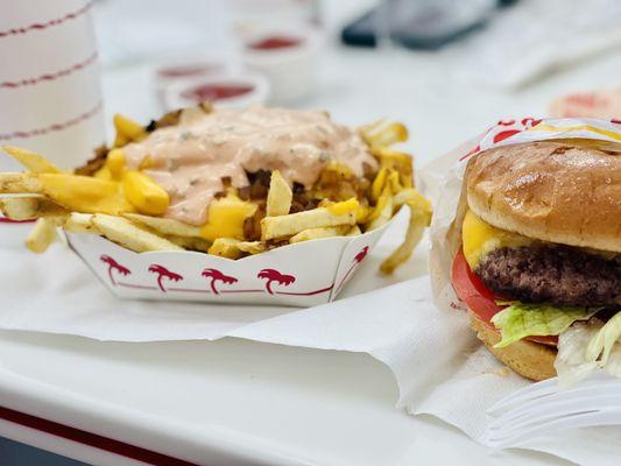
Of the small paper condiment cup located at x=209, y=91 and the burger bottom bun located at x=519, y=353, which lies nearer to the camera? The burger bottom bun, it seems.
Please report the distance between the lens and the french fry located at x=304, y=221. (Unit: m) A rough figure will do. Its depth is about 0.54 m.
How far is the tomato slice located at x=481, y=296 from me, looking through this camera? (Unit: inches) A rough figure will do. Its depth is about 20 in.
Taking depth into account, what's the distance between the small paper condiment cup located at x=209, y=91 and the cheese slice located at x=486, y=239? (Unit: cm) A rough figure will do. ~35 cm
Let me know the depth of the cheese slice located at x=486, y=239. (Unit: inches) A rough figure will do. 20 in from the camera.
